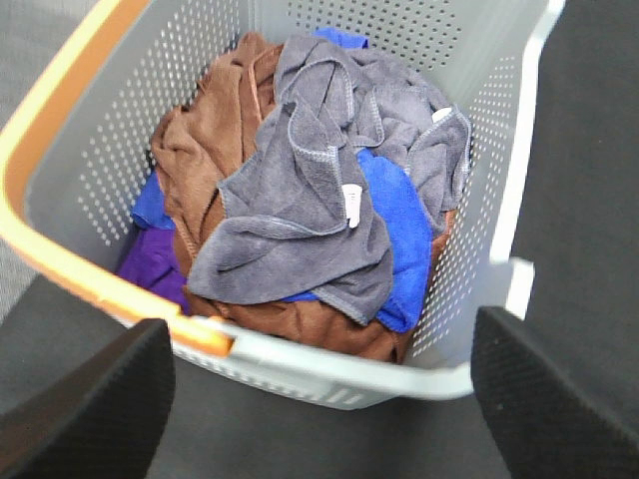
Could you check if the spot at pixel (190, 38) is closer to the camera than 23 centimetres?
No
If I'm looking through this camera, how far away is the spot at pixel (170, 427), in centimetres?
About 35.8 centimetres
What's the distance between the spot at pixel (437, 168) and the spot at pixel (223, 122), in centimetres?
About 18.5 centimetres
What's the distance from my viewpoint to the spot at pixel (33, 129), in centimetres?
About 25.4 centimetres
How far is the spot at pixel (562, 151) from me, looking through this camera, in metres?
About 0.524 metres
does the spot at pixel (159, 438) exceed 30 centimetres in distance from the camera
No
